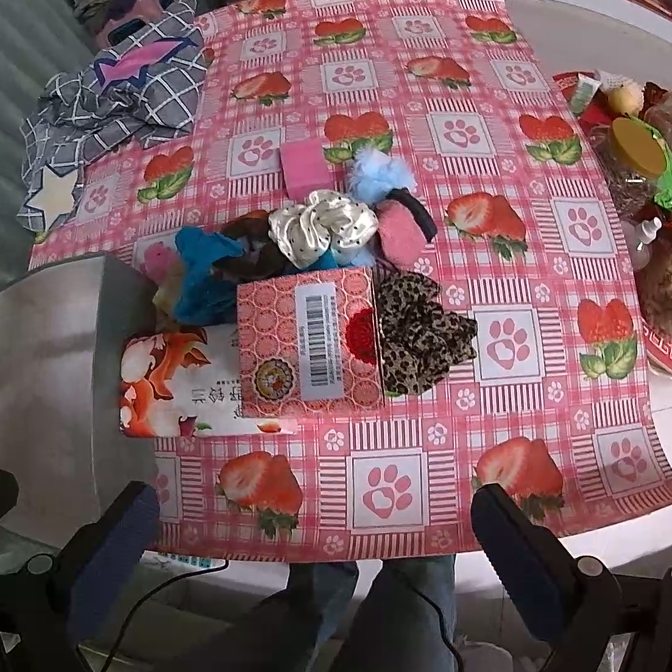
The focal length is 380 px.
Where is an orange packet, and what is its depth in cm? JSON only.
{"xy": [175, 381], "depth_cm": 30.2}
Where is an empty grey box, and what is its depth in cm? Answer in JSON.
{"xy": [41, 387], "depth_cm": 29.8}
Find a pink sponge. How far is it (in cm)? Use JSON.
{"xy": [303, 168], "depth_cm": 35.4}
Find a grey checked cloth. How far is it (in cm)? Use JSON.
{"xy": [114, 107], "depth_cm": 37.8}
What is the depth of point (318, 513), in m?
0.331
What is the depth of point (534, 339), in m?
0.315
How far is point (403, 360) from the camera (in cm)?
30.3
